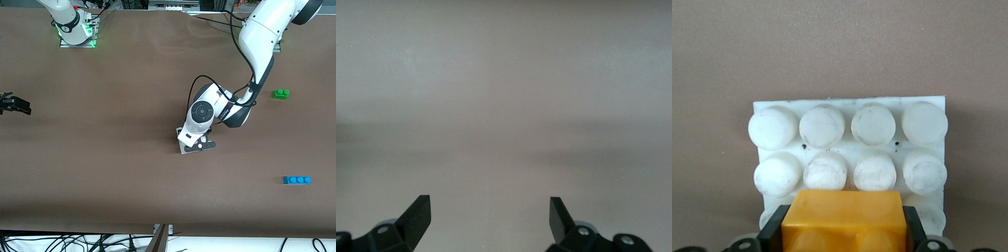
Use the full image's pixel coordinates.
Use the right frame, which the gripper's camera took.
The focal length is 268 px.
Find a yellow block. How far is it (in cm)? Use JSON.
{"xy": [843, 221], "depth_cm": 13.0}
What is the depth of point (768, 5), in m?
0.172
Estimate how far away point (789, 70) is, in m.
0.179
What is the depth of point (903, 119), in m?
0.170
